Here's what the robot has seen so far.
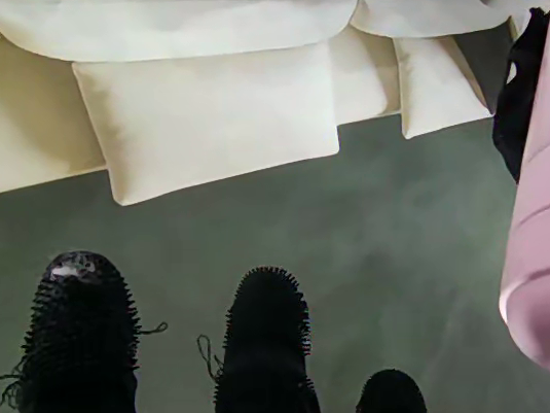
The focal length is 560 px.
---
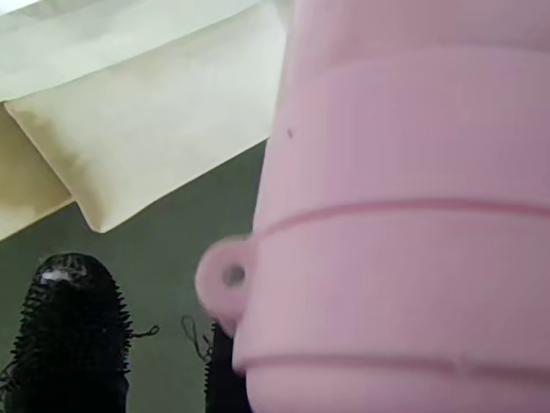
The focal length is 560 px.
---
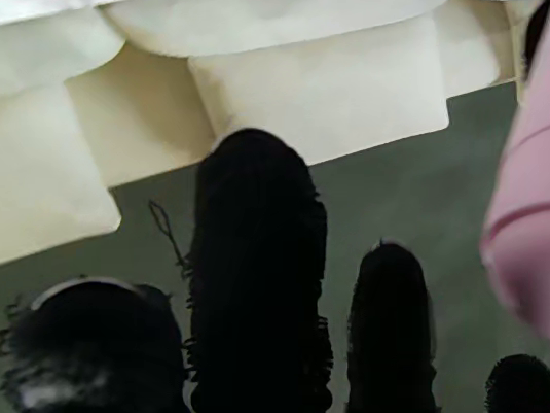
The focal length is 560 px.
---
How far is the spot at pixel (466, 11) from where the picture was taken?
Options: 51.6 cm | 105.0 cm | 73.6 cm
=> 73.6 cm
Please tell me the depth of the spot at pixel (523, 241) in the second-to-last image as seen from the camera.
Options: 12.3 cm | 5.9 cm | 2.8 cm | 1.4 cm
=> 5.9 cm
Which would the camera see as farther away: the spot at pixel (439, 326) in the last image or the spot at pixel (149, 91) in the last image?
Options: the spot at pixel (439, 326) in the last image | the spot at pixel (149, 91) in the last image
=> the spot at pixel (439, 326) in the last image
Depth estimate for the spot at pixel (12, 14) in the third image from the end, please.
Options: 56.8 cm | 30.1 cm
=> 56.8 cm
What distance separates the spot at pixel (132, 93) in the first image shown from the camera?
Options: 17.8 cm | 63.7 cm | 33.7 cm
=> 63.7 cm
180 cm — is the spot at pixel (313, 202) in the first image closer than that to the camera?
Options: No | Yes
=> Yes
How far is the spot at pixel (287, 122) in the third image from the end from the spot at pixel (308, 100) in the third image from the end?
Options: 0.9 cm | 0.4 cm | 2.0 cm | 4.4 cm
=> 4.4 cm
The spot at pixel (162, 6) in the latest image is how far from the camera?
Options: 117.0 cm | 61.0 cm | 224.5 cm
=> 61.0 cm
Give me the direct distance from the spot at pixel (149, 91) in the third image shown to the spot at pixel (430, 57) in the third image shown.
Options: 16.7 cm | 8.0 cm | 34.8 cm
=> 34.8 cm
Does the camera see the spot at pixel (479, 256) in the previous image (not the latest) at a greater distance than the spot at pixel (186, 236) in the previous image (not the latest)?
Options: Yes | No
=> No
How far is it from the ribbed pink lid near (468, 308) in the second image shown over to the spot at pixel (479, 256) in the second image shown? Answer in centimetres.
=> 0.6 cm.
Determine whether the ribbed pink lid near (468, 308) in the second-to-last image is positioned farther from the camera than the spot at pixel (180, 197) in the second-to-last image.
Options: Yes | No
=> No
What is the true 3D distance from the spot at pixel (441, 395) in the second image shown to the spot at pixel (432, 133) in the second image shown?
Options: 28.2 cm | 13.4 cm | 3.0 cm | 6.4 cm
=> 3.0 cm
